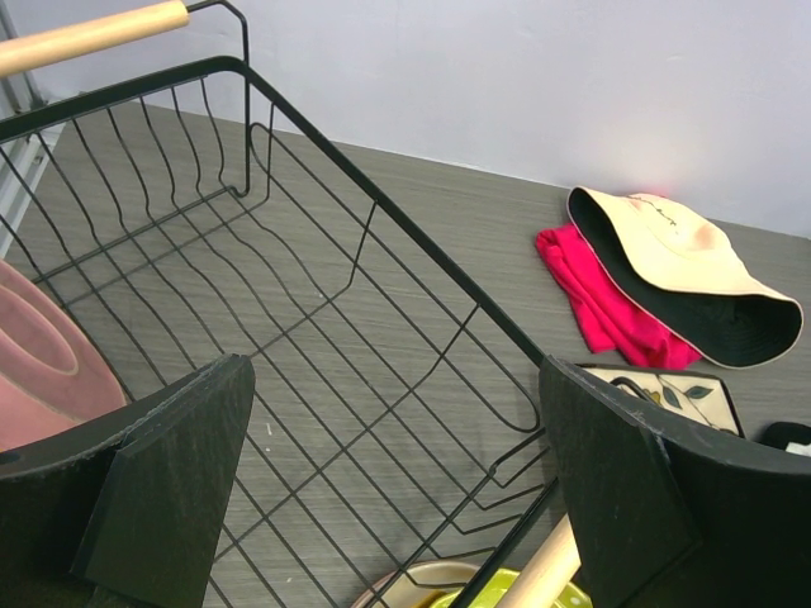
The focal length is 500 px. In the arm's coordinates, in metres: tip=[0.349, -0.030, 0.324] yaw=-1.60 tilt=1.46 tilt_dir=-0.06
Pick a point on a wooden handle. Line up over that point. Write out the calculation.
Wooden handle: at (553, 566)
Where the gripper would land: (294, 528)
Error right in the image ~ 0.103 m
Error up in the image ~ -0.043 m
Image right, in the arm's axes = (cos(yaw), sin(yaw)) = (cos(-1.60), sin(-1.60)) = (-0.029, -1.000)
Image up, in the arm's axes = (-sin(yaw), cos(yaw)) = (1.000, -0.029)
Move = error right * image right + error up * image up = 0.103 * (-0.029, -1.000) + (-0.043) * (1.000, -0.029) = (-0.046, -0.102) m
New position = tip + move = (0.349, -0.030) + (-0.046, -0.102) = (0.303, -0.132) m
Length of the move = sqrt((-0.046)**2 + (-0.102)**2) = 0.112 m
Lined up before moving (within 0.02 m)? 0.112 >= 0.02, so no
